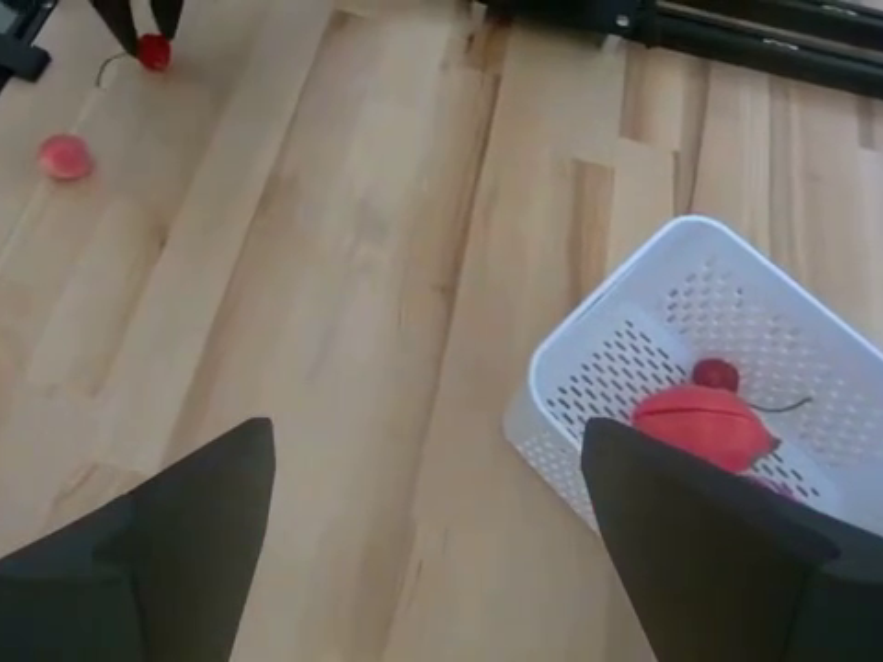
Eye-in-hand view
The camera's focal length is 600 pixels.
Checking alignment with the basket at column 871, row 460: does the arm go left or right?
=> Right
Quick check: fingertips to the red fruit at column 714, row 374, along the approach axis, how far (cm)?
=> 22.0 cm
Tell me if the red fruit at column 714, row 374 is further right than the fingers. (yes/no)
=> Yes
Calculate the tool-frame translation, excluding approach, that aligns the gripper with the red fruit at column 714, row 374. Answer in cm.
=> 18.3 cm right; 8.7 cm down
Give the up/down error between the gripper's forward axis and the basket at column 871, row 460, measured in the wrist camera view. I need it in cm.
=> 11.8 cm down
